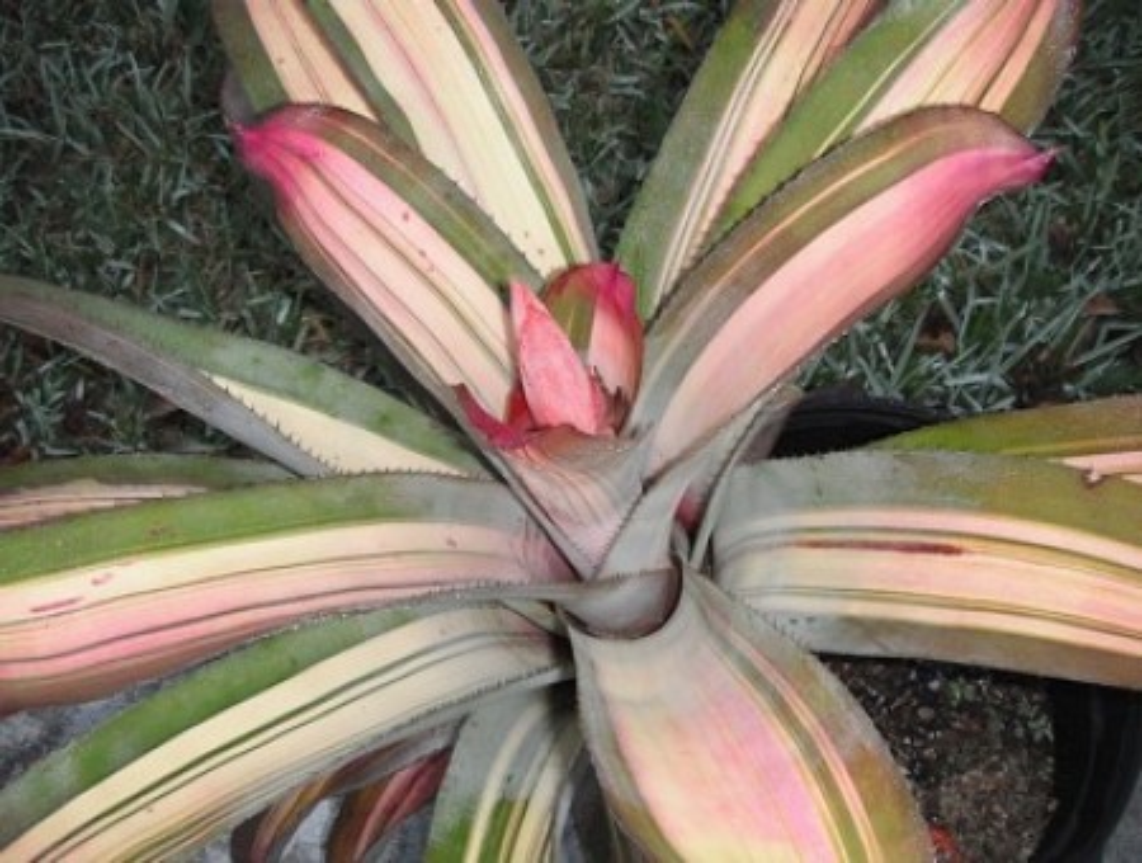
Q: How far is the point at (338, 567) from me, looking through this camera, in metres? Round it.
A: 1.05 meters from the camera.
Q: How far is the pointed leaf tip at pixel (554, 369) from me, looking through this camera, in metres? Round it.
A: 0.99 meters from the camera.
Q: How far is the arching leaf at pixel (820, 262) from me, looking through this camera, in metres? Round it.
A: 1.05 meters from the camera.
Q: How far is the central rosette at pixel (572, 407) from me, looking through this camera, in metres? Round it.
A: 1.00 meters from the camera.
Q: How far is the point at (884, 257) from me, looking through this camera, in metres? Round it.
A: 1.05 meters from the camera.
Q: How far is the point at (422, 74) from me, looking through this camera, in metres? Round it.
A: 1.21 meters from the camera.
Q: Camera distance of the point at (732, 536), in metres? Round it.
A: Its depth is about 1.19 meters.
